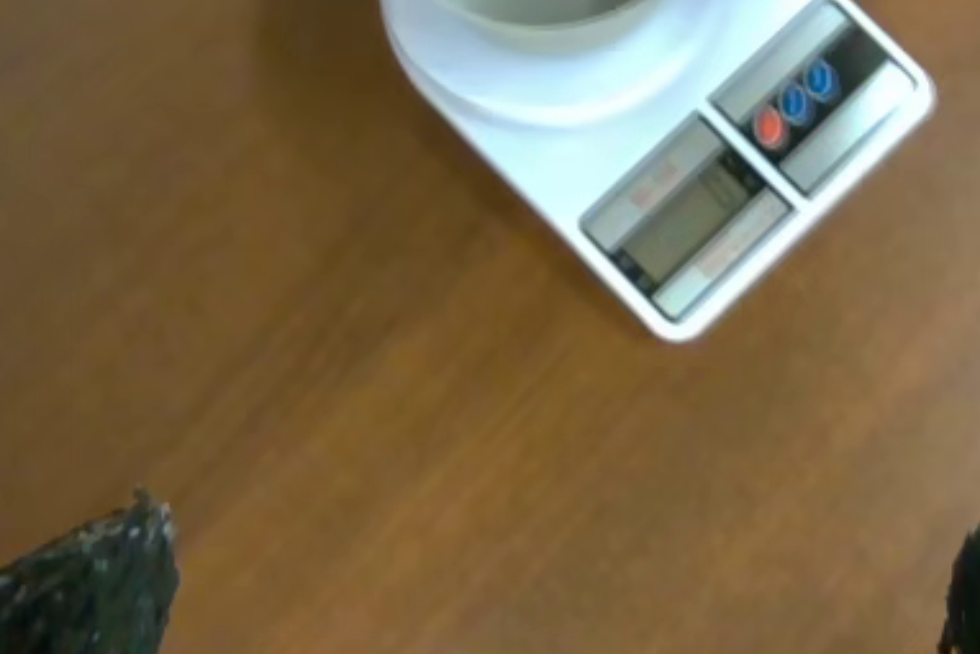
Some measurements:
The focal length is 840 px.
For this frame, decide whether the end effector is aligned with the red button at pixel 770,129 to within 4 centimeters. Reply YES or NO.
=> NO
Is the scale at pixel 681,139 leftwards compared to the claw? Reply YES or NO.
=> NO
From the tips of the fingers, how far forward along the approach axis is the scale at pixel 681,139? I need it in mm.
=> 252 millimeters
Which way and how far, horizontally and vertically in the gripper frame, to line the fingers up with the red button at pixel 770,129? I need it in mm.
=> right by 78 millimeters, down by 25 millimeters
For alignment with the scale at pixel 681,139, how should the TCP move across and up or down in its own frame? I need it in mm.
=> right by 42 millimeters, down by 28 millimeters
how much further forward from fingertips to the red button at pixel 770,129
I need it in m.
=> 0.254 meters
